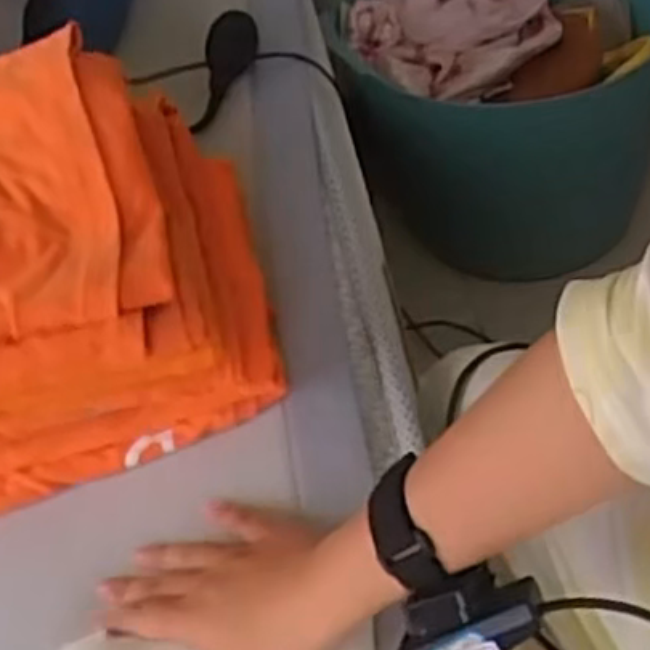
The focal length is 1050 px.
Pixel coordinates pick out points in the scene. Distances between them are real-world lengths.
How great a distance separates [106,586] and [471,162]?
70.9 cm

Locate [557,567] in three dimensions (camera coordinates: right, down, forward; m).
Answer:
(0.137, 0.141, 0.617)

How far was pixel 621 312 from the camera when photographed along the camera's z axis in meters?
0.414

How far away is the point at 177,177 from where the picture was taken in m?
0.707

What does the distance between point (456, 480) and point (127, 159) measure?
29.5 centimetres

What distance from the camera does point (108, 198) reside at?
24.93 inches

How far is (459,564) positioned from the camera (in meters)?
0.499

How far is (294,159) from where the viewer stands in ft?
2.687

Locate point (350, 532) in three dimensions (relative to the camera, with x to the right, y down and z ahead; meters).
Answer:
(0.015, 0.103, 0.547)

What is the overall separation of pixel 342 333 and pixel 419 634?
0.880 ft

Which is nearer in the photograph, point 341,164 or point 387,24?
point 341,164

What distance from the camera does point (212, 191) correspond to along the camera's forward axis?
737mm

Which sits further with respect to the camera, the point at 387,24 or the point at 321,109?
the point at 387,24

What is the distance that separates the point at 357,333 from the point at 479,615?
0.278 m

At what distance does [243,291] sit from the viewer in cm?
68.5

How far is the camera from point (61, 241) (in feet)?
2.030

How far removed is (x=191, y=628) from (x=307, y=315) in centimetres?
22.6

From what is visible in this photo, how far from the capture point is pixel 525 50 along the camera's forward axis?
3.850 feet

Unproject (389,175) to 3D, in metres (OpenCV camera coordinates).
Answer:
(0.073, -0.171, 1.189)

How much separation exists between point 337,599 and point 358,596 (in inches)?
0.43
